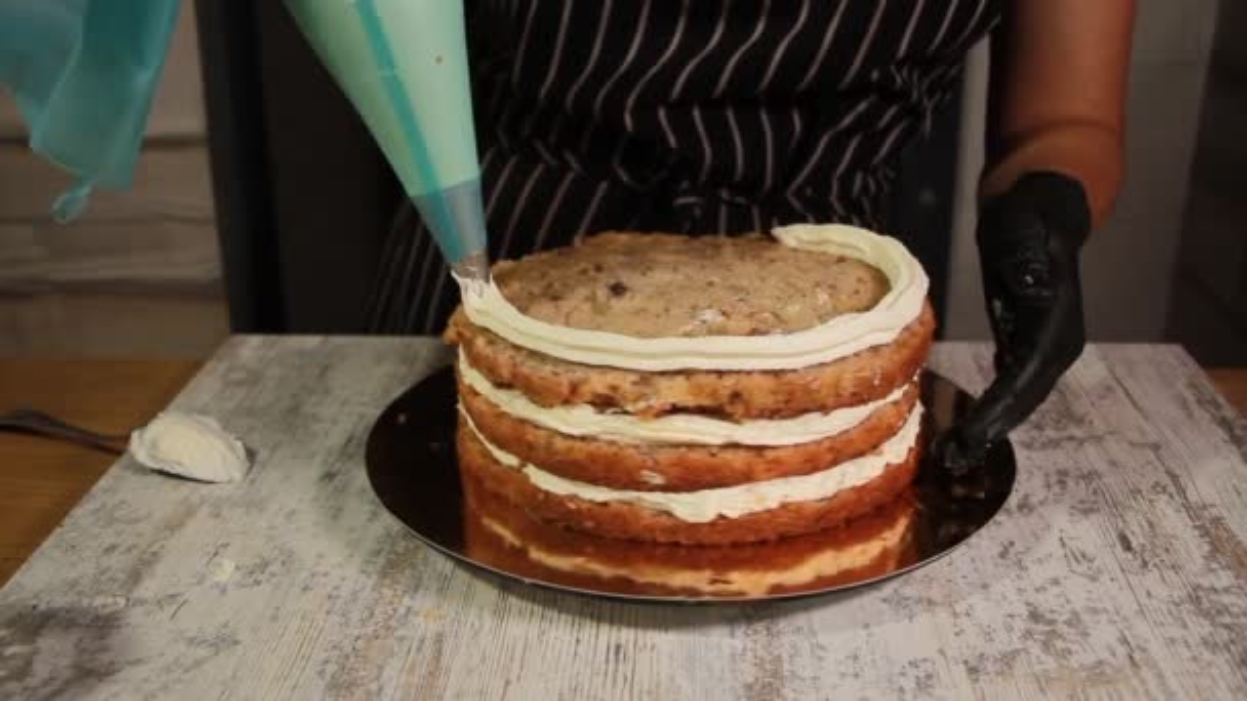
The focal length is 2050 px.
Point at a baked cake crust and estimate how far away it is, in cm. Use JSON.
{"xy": [700, 386], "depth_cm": 83.3}
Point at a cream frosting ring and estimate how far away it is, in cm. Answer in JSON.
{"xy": [733, 347], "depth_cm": 83.2}
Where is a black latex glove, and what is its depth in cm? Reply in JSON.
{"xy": [1024, 306], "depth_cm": 94.7}
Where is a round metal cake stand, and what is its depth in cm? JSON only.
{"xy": [446, 509], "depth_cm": 88.9}
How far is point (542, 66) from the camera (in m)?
1.098
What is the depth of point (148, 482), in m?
0.964
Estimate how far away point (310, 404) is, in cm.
105.9
